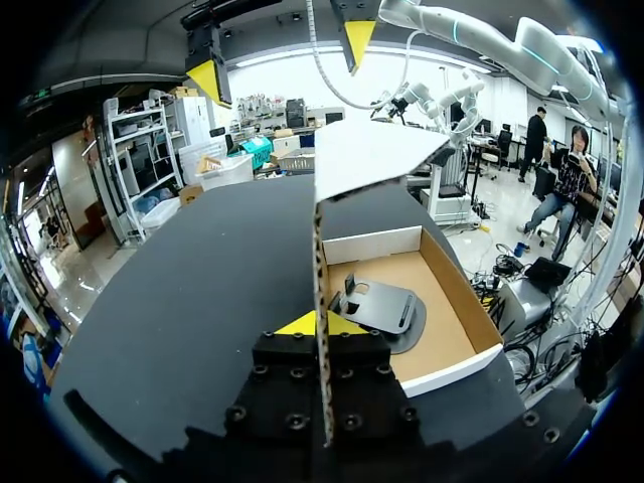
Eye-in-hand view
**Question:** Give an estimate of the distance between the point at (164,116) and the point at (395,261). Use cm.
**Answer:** Somewhere around 413.3 centimeters.

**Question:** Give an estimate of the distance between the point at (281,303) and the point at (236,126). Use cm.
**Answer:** Somewhere around 527.5 centimeters.

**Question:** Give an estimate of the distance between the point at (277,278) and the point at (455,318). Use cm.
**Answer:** Somewhere around 21.8 centimeters.

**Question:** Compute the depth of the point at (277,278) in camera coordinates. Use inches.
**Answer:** Somewhere near 10.7 inches.

